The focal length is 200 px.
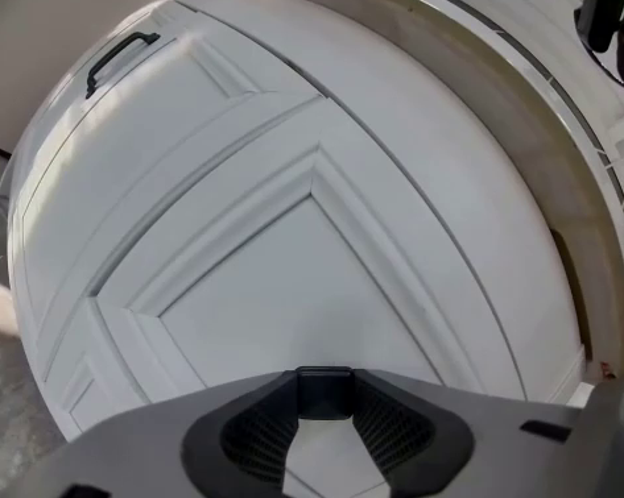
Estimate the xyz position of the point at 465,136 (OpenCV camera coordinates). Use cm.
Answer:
(56.9, -45.3, 60.2)

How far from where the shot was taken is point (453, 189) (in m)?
0.55

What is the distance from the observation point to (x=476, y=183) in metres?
0.56

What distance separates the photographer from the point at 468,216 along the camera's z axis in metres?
0.53

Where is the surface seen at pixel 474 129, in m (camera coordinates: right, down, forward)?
(0.629, -0.503, 0.606)

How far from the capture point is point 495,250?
0.52 metres

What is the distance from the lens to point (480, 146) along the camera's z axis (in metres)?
0.59

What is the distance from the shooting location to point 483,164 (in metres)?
0.58

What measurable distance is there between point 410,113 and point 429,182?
271 millimetres

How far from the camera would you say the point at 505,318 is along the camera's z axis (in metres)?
0.47

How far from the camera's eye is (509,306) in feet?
1.58

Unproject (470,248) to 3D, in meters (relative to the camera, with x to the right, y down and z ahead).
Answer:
(0.474, -0.015, 0.501)

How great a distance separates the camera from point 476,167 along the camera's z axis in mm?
577
